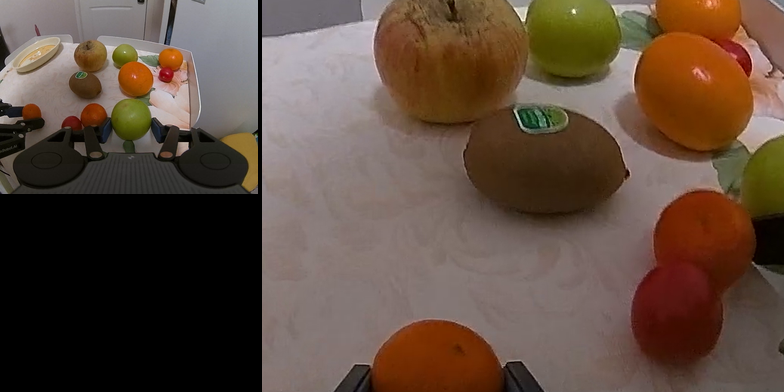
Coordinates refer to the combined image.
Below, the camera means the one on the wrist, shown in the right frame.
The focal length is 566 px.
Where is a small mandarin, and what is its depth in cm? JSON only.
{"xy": [437, 382], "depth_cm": 13.0}
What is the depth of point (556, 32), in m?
0.274
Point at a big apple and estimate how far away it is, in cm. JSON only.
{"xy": [450, 50], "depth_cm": 23.0}
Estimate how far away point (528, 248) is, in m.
0.214
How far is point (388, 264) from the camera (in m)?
0.212
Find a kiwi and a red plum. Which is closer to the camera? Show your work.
Kiwi: at (544, 160), depth ≈ 20.5 cm
Red plum: at (677, 308), depth ≈ 16.2 cm
Comparison: 16.2 < 20.5
Closer: red plum
